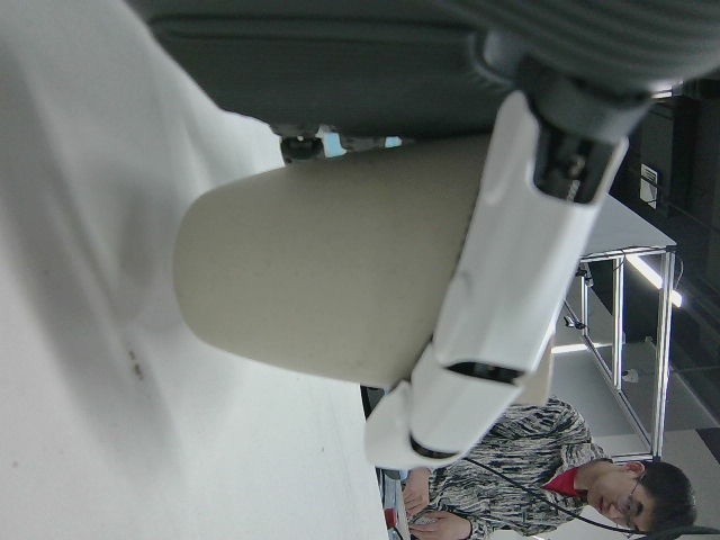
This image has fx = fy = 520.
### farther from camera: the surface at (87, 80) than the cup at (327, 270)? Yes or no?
Yes.

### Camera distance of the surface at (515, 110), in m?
~0.074 metres.

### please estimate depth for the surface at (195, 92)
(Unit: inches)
~9.0 inches.

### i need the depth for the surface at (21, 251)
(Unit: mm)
~122 millimetres.

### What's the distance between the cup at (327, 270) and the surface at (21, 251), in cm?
~7.2 centimetres.

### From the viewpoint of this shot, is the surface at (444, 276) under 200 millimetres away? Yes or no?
Yes.

